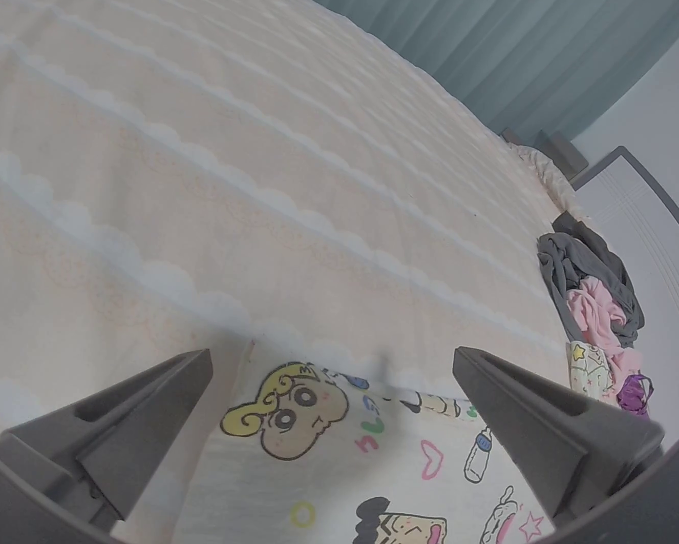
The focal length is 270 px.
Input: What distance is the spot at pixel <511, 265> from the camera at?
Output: 31.9 centimeters
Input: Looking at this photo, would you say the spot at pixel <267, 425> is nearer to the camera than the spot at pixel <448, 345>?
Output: yes
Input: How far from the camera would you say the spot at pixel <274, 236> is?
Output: 14.8 centimeters
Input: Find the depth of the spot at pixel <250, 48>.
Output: 23.4 centimeters
